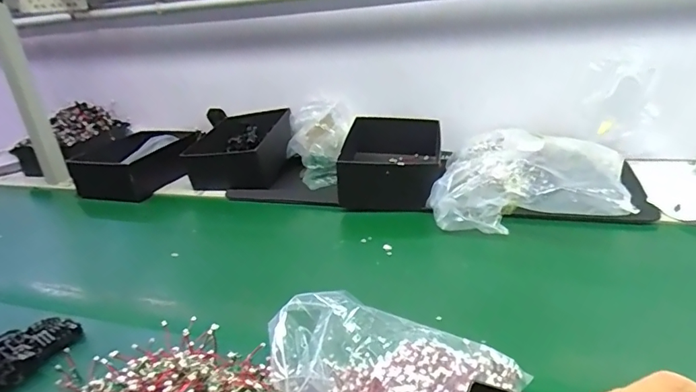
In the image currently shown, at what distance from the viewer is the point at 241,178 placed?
3.356 ft

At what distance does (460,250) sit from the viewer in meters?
0.771

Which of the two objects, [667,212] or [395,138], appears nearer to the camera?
[667,212]

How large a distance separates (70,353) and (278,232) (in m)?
0.449

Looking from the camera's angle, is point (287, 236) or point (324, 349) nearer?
point (324, 349)

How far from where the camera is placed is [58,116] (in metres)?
1.250

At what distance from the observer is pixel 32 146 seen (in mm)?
1210

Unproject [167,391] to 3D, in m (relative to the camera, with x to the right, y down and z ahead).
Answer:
(-0.153, 0.165, 0.395)

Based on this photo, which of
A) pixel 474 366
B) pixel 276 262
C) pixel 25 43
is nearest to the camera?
pixel 474 366

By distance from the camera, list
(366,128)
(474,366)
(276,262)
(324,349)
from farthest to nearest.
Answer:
1. (366,128)
2. (276,262)
3. (324,349)
4. (474,366)

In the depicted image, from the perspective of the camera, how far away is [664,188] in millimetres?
829

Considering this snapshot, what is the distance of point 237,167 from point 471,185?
0.503 m

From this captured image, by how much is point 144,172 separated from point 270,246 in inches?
14.25

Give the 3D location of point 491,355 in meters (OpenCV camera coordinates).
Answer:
(0.135, 0.150, 0.439)

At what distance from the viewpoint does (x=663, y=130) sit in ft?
3.057

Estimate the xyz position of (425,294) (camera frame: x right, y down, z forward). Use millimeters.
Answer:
(125, 160, 757)

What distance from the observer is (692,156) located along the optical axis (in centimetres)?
93.1

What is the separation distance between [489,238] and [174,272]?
798mm

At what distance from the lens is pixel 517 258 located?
0.773 m

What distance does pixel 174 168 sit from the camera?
109.7 cm

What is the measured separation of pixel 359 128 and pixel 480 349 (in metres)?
0.676

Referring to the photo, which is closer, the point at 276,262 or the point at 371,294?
the point at 371,294

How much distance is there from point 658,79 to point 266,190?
79.7 centimetres
